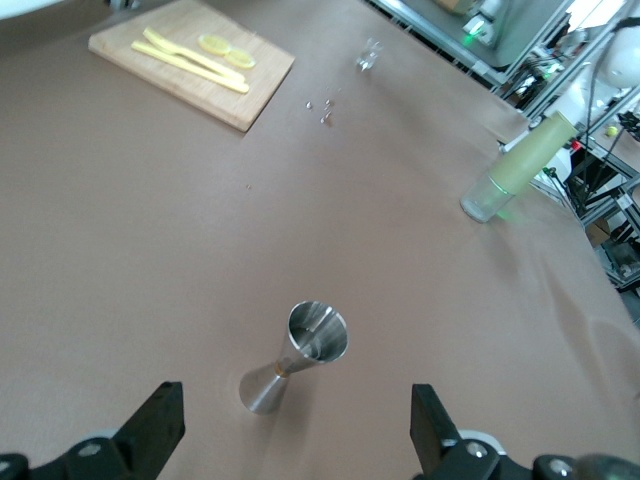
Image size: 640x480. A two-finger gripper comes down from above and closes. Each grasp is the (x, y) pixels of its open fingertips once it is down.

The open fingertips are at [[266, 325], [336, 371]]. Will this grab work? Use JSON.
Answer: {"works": true}

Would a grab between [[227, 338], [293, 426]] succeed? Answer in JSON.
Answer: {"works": false, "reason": "misses"}

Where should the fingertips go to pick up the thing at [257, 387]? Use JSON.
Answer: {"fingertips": [[269, 315], [334, 382]]}

